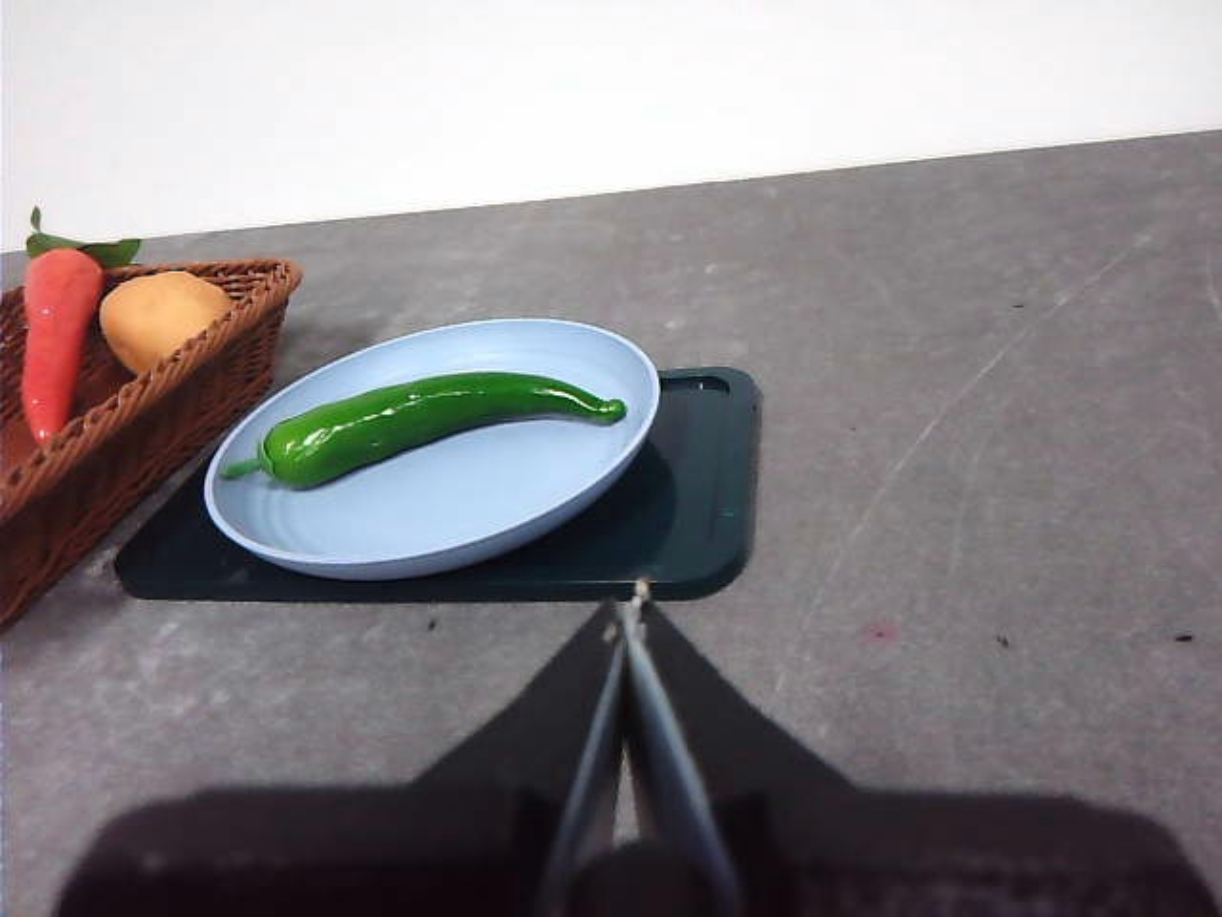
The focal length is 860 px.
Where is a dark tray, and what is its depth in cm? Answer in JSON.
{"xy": [673, 524], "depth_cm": 34.0}
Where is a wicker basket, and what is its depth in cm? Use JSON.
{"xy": [142, 425], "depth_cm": 39.0}
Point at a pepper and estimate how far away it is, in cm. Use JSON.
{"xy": [367, 428], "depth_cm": 38.8}
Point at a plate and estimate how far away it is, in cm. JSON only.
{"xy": [455, 501], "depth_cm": 37.1}
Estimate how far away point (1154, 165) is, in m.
0.600
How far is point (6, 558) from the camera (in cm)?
32.8
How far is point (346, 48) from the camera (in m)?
0.697
